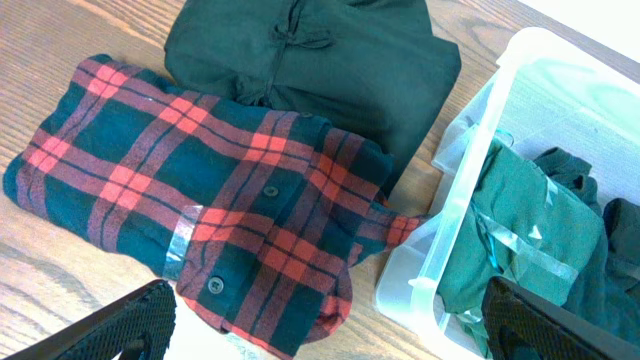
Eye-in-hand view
<question>How much distance separates the camera from the point at (610,58)?</question>
<answer>Approximately 19.3 inches.</answer>
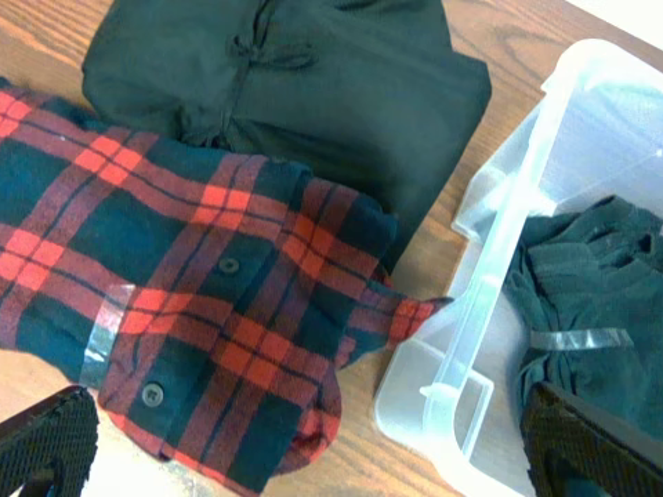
<question>How much distance separates the camera from the point at (361,222)?</question>
<answer>Approximately 10.3 inches.</answer>
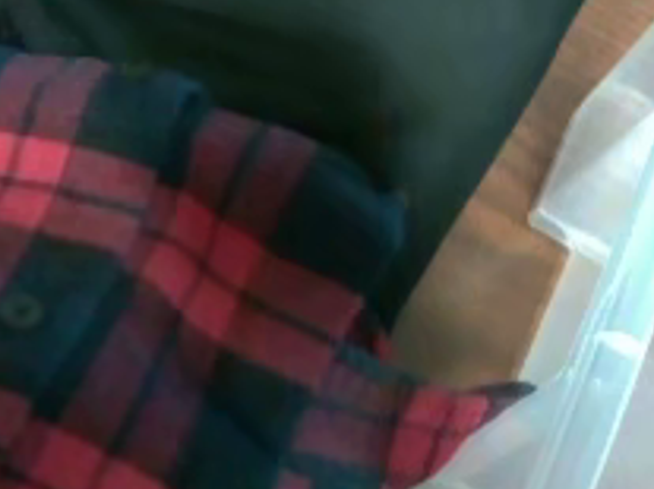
<question>How much distance separates the camera from the point at (320,459)?</question>
<answer>Approximately 10.7 inches.</answer>
